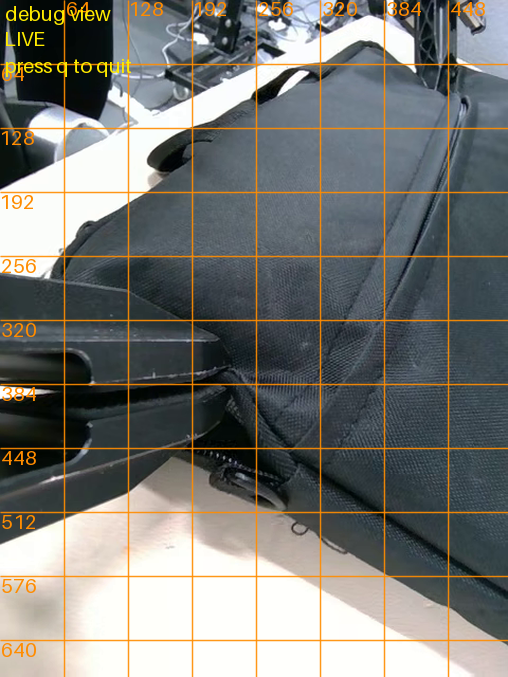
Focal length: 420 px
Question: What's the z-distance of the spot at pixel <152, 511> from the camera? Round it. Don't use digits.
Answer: Fourteen centimetres.

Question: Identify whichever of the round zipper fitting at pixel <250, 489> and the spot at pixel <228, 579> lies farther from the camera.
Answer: The spot at pixel <228, 579>.

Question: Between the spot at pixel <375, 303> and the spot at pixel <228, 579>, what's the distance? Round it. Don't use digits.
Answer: Ten centimetres.

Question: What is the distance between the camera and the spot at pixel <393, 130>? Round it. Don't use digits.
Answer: Nineteen centimetres.

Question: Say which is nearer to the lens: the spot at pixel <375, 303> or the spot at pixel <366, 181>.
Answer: The spot at pixel <375, 303>.

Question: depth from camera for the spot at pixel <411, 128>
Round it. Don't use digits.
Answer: Twenty centimetres.

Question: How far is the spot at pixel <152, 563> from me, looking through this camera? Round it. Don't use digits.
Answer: Thirteen centimetres.

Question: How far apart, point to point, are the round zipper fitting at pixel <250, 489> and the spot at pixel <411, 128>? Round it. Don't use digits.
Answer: Nineteen centimetres.

